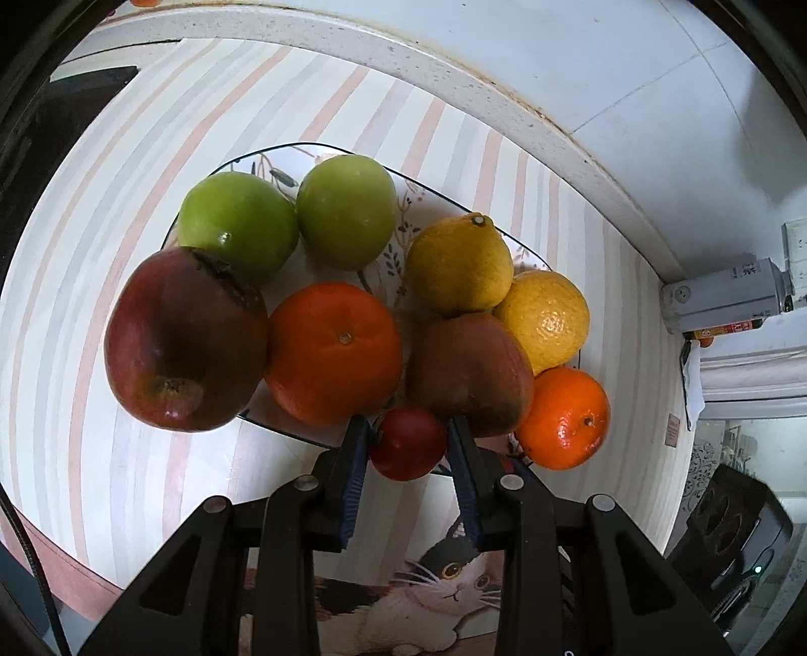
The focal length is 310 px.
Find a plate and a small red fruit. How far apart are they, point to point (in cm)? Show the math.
Plate: at (522, 251), depth ≈ 20.1 cm
Small red fruit: at (407, 443), depth ≈ 11.0 cm
Gap across the image ≈ 13.0 cm
Depth gap = 20.1 - 11.0 = 9.1 cm
Straight-line distance = √(gap across the image² + depth gap²) = √(13.0² + 9.1²) = 15.9 cm
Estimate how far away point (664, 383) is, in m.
0.33
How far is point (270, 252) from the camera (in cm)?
11.9
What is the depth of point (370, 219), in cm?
13.4
